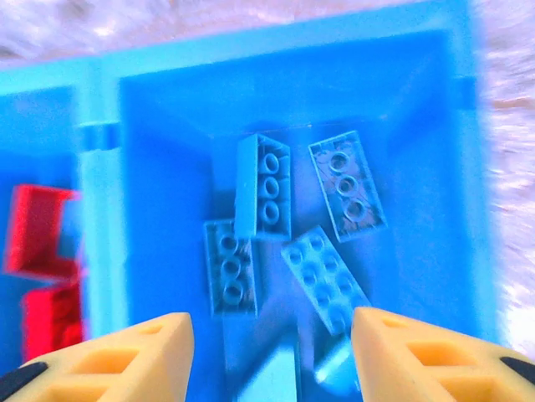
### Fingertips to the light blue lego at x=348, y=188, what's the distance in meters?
0.13

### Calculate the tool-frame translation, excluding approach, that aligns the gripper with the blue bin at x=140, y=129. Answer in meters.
left: 0.06 / up: 0.04

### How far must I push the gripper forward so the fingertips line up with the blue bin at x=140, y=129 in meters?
0.08

